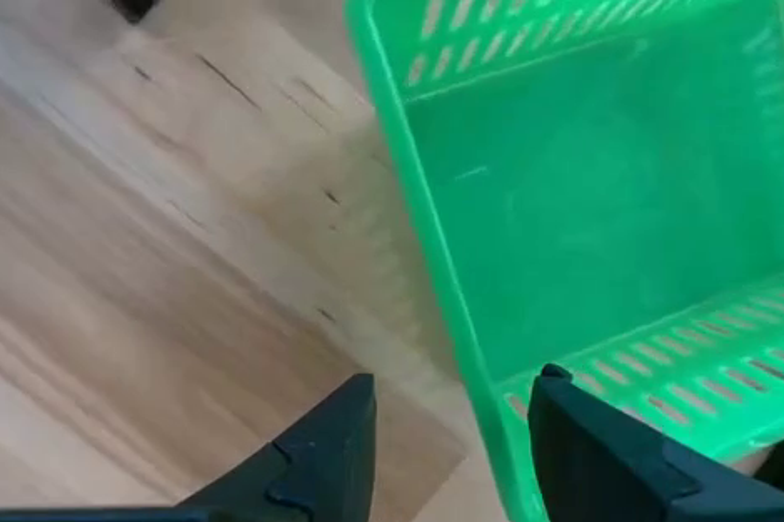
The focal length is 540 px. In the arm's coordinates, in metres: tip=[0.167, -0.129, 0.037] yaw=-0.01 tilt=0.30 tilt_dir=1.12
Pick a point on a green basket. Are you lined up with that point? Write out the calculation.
Green basket: pixel (646, 217)
Going straight down, the gripper lands at: (417, 348)
Gap right in the image ~ 0.073 m
Gap up in the image ~ 0.040 m
Image right, in the arm's axes = (cos(yaw), sin(yaw)) = (cos(-0.01), sin(-0.01)) = (1.000, -0.010)
Image up, in the arm's axes = (-sin(yaw), cos(yaw)) = (0.010, 1.000)
Move = gap right * image right + gap up * image up = 0.073 * (1.000, -0.010) + 0.040 * (0.010, 1.000) = (0.073, 0.039) m
New position = tip + move = (0.167, -0.129) + (0.073, 0.039) = (0.240, -0.090) m
Distance to move = sqrt(0.073**2 + 0.039**2) = 0.083 m
Lined up (within 0.02 m)? 0.083 >= 0.02, so no
